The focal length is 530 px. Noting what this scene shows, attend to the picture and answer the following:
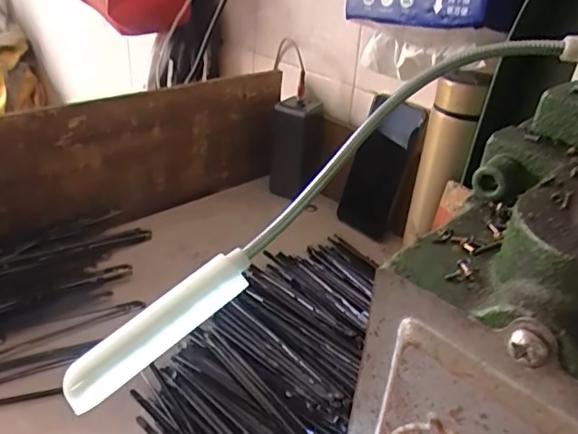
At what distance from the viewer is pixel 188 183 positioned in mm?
723

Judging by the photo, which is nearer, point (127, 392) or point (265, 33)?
point (127, 392)

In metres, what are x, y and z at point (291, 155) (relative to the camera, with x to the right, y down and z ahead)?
(0.004, -0.085, 0.734)

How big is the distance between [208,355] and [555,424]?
14.09 inches

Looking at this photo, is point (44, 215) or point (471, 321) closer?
point (471, 321)

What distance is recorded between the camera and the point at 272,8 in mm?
762

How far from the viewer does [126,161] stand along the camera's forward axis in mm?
628

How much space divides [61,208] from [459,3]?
0.443 meters

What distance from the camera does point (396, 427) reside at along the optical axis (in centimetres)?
16.2

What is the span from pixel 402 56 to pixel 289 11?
0.879 ft

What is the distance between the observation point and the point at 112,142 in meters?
0.609

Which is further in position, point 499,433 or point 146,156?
point 146,156

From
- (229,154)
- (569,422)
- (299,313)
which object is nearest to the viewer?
(569,422)

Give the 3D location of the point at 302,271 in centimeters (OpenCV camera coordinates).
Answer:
(1.5, 5.8, 56.4)

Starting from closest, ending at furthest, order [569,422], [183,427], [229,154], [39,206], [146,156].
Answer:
[569,422]
[183,427]
[39,206]
[146,156]
[229,154]

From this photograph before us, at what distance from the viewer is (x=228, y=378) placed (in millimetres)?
429

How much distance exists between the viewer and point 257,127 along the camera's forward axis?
0.722 m

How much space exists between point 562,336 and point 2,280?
504 mm

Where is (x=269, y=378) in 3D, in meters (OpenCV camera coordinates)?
(-0.016, 0.130, 0.425)

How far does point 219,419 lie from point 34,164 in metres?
0.324

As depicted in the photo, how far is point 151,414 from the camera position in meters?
0.407

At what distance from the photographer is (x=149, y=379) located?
426 mm

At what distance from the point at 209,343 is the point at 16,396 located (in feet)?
0.511
